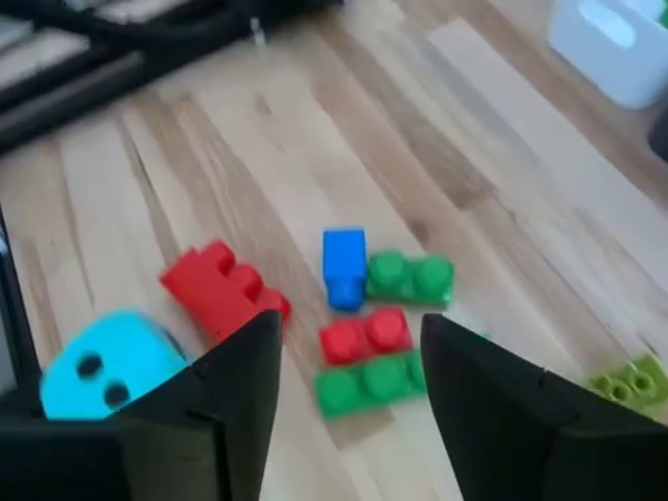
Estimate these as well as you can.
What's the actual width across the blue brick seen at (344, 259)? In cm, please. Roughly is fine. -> 3
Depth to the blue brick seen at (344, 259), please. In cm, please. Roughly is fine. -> 34
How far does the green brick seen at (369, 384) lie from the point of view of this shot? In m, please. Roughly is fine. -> 0.29
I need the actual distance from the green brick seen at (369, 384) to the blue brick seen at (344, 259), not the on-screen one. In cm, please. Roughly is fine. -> 9
